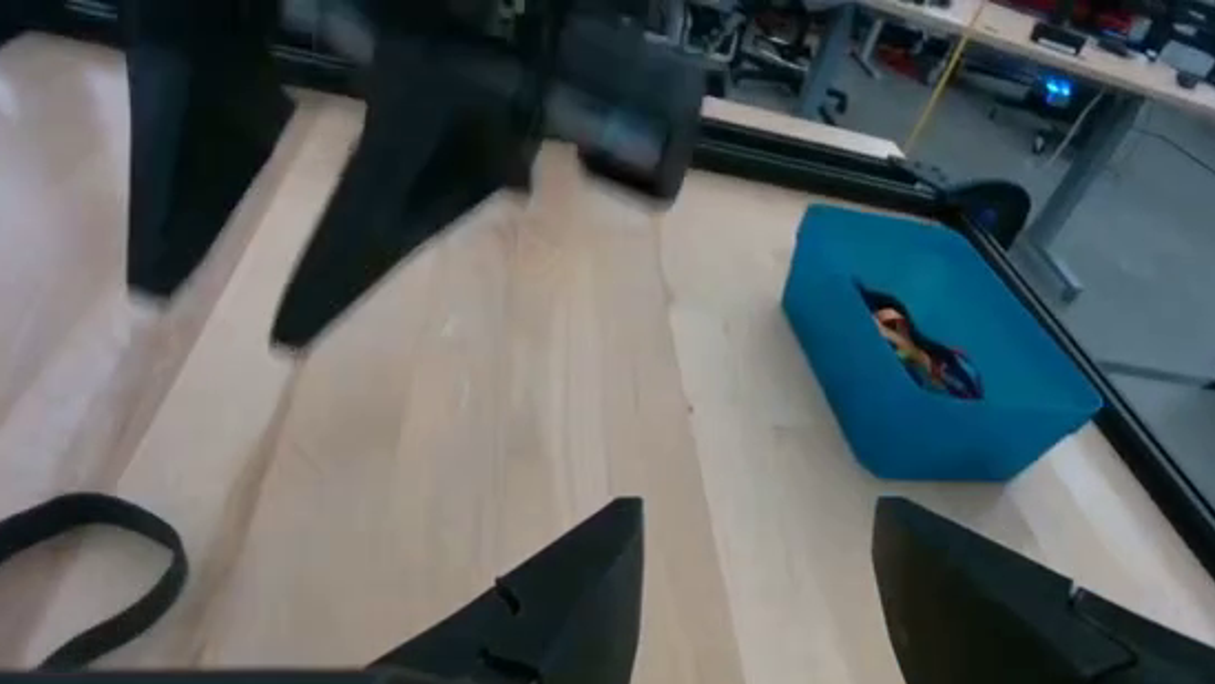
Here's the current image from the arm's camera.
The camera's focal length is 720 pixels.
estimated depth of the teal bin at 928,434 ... 36.1 cm.
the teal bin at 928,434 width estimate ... 19.4 cm.
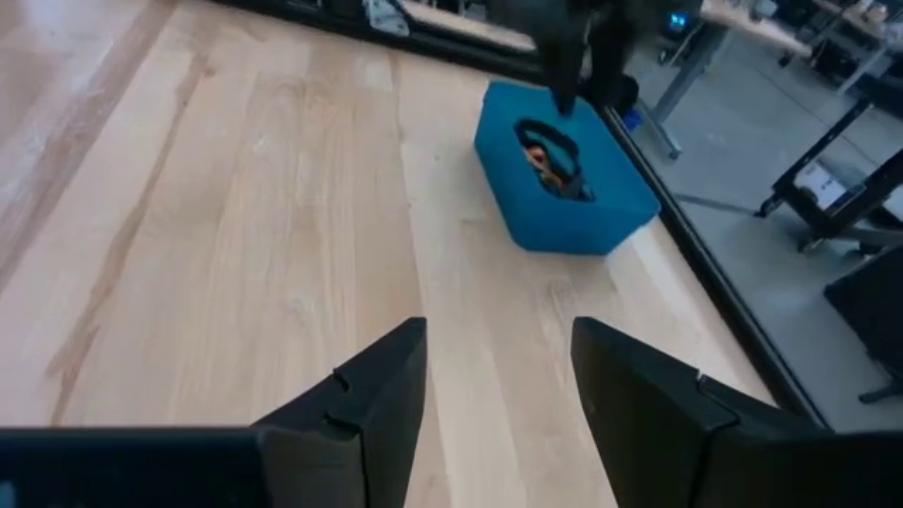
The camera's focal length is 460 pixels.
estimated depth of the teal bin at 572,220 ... 37.8 cm.
